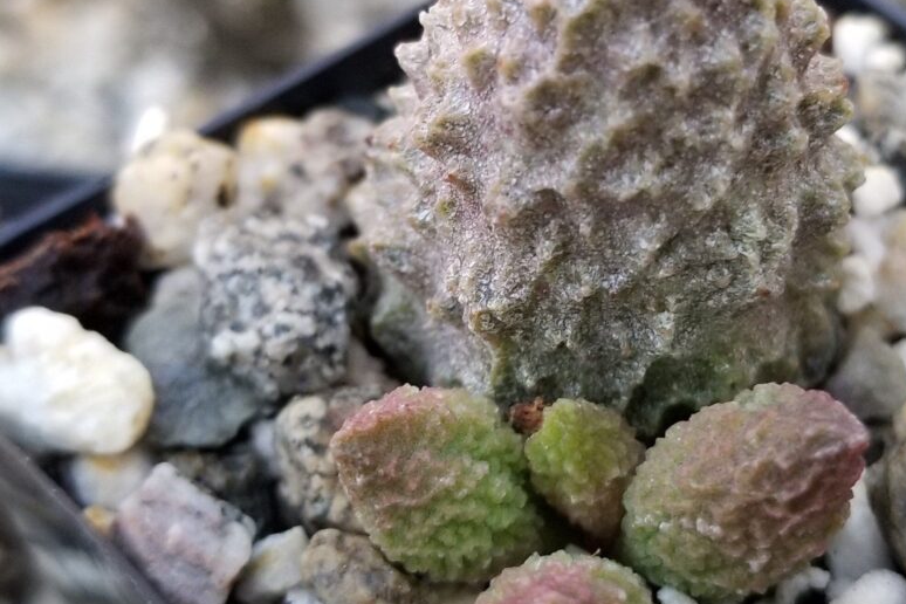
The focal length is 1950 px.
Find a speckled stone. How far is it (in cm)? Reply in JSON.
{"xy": [275, 303], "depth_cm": 11.6}
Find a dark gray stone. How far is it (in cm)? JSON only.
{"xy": [187, 369], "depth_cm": 11.9}
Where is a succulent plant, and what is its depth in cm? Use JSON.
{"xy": [619, 150], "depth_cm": 10.1}
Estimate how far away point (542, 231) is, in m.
0.104
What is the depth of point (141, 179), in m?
0.126
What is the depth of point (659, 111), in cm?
10.0
